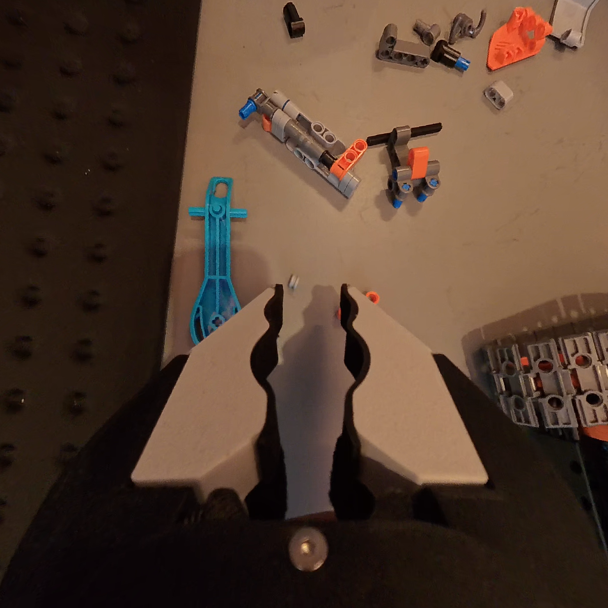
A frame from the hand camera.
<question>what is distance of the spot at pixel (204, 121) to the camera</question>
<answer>18.7 cm.</answer>
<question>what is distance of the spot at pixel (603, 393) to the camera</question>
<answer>13.0 cm.</answer>
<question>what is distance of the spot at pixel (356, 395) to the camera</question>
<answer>7.9 cm.</answer>
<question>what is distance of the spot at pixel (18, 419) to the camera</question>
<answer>13.5 cm.</answer>
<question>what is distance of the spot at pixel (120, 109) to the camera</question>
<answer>16.2 cm.</answer>
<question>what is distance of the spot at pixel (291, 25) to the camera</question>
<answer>19.5 cm.</answer>
